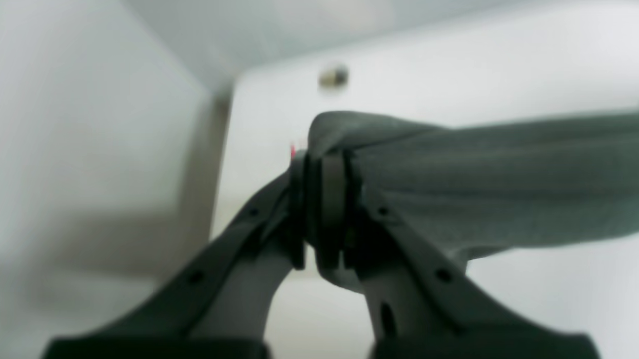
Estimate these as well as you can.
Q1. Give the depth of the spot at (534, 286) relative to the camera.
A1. Approximately 30.8 cm.

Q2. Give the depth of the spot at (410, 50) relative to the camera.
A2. Approximately 50.3 cm.

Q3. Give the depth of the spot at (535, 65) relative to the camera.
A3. Approximately 41.4 cm.

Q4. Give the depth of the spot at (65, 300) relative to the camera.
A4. Approximately 40.8 cm.

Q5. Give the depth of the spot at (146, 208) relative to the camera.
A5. Approximately 51.5 cm.

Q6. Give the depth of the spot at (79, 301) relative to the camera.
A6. Approximately 42.3 cm.

